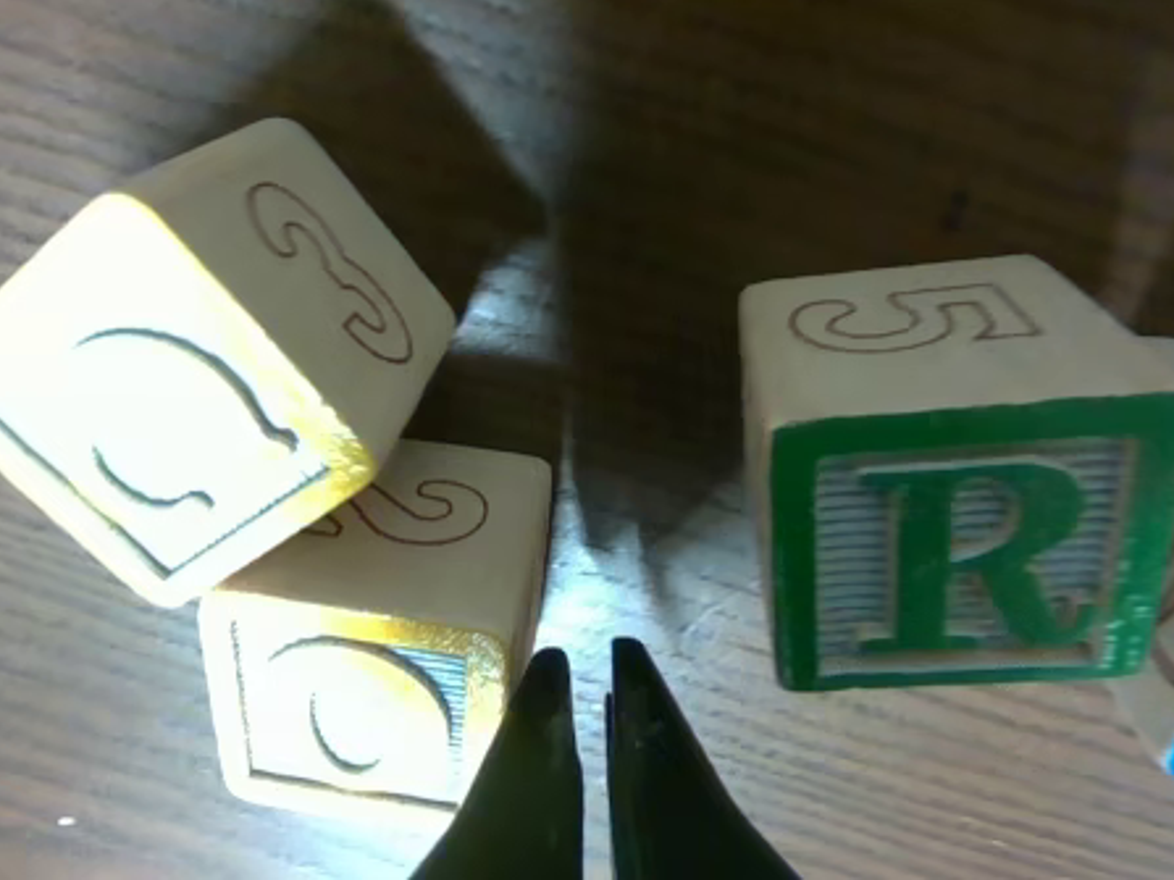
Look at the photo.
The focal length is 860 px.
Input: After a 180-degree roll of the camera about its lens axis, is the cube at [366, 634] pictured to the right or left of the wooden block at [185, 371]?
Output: Left.
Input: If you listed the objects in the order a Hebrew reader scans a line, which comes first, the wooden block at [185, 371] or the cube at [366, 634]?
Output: The cube.
